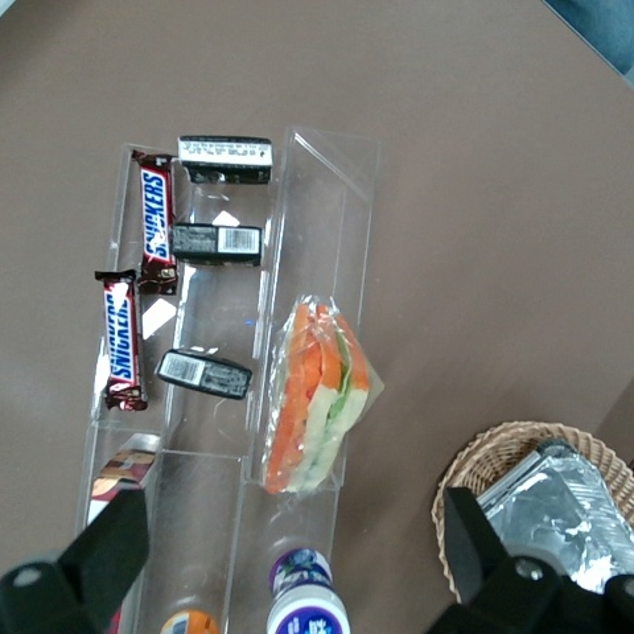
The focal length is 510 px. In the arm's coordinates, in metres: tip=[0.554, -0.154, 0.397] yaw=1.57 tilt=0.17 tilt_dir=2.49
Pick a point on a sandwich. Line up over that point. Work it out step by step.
Sandwich: at (320, 396)
Spot straight below the gripper: (291, 404)
Gap right in the picture ≈ 0.018 m
Gap up in the picture ≈ 0.006 m
Picture right, in the arm's axes = (cos(yaw), sin(yaw)) = (cos(1.57), sin(1.57)) = (0.001, 1.000)
Picture up, in the arm's axes = (-sin(yaw), cos(yaw)) = (-1.000, 0.001)
Move = gap right × picture right + gap up × picture up = 0.018 × (0.001, 1.000) + 0.006 × (-1.000, 0.001) = (-0.006, 0.018) m
Goal = tip + move = (0.554, -0.154) + (-0.006, 0.018) = (0.548, -0.136) m
Distance to move = √((-0.006)² + 0.018²) = 0.019 m
Lined up before moving (within 0.02 m)? 0.019 < 0.02, so yes
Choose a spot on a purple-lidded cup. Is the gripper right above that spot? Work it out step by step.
Purple-lidded cup: at (300, 581)
Spot straight below the gripper: (291, 404)
Gap right in the picture ≈ 0.005 m
Gap up in the picture ≈ -0.129 m
Picture right, in the arm's axes = (cos(yaw), sin(yaw)) = (cos(1.57), sin(1.57)) = (0.001, 1.000)
Picture up, in the arm's axes = (-sin(yaw), cos(yaw)) = (-1.000, 0.001)
Move = gap right × picture right + gap up × picture up = 0.005 × (0.001, 1.000) + (-0.129) × (-1.000, 0.001) = (0.129, 0.005) m
Goal = tip + move = (0.554, -0.154) + (0.129, 0.005) = (0.683, -0.149) m
Distance to move = √(0.129² + 0.005²) = 0.129 m
Lined up (within 0.02 m)? 0.129 ≥ 0.02, so no
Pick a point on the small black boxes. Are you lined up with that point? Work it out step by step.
Small black boxes: at (205, 374)
Spot straight below the gripper: (291, 404)
Gap right in the picture ≈ -0.067 m
Gap up in the picture ≈ 0.011 m
Picture right, in the arm's axes = (cos(yaw), sin(yaw)) = (cos(1.57), sin(1.57)) = (0.001, 1.000)
Picture up, in the arm's axes = (-sin(yaw), cos(yaw)) = (-1.000, 0.001)
Move = gap right × picture right + gap up × picture up = -0.067 × (0.001, 1.000) + 0.011 × (-1.000, 0.001) = (-0.011, -0.067) m
Goal = tip + move = (0.554, -0.154) + (-0.011, -0.067) = (0.543, -0.221) m
Distance to move = √((-0.011)² + (-0.067)²) = 0.068 m
Lined up (within 0.02 m)? 0.068 ≥ 0.02, so no
